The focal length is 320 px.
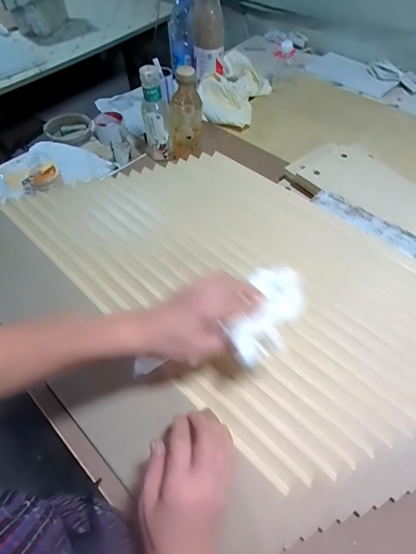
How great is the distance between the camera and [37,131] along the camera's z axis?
62.03 inches

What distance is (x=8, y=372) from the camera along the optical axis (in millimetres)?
292

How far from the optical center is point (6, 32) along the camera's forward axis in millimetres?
1208

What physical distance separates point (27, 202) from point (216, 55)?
0.699 m

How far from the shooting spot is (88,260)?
0.532 m

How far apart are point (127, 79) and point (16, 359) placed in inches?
76.44

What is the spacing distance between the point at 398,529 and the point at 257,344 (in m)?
0.326

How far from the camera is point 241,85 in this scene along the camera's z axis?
0.961 metres

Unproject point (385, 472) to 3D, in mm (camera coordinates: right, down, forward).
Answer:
(201, 221, 362)

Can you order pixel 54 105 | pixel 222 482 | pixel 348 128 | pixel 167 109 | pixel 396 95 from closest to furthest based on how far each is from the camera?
1. pixel 222 482
2. pixel 167 109
3. pixel 348 128
4. pixel 396 95
5. pixel 54 105

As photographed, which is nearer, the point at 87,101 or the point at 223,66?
the point at 223,66

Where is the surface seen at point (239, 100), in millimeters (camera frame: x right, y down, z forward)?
(90, -501, 909)

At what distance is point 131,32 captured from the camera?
131.7cm

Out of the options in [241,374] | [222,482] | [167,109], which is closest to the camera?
[222,482]

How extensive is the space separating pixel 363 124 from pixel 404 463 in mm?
825

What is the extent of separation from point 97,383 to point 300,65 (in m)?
1.155

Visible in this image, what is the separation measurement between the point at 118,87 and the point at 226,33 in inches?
28.54

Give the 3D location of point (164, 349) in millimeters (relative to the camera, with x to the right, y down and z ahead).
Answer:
(-44, 74, 325)

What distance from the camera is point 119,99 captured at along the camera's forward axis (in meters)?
1.017

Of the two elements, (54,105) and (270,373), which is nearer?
(270,373)

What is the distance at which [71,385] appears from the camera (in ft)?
1.513

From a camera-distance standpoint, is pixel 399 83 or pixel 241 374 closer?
pixel 241 374

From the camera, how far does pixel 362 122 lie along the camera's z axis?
2.857ft
